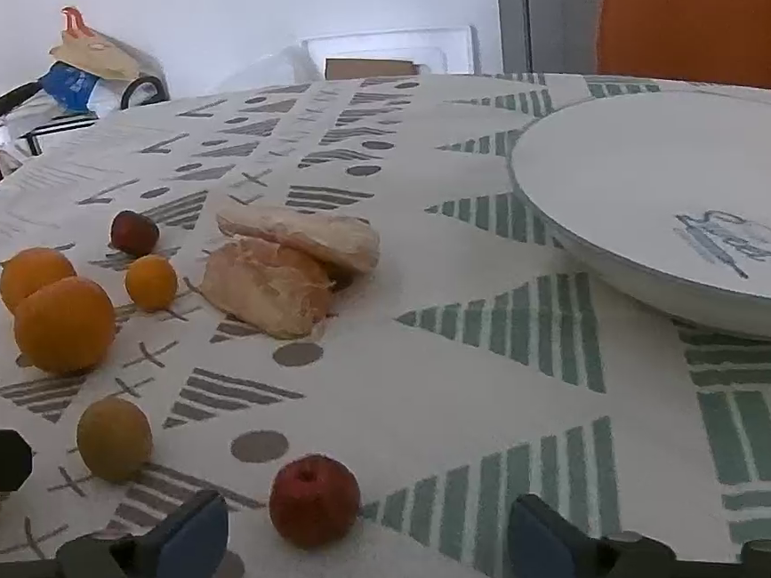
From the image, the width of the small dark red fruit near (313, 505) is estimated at 2.5 cm.
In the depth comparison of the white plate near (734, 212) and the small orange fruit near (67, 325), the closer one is the small orange fruit.
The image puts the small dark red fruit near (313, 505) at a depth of 16.9 cm.
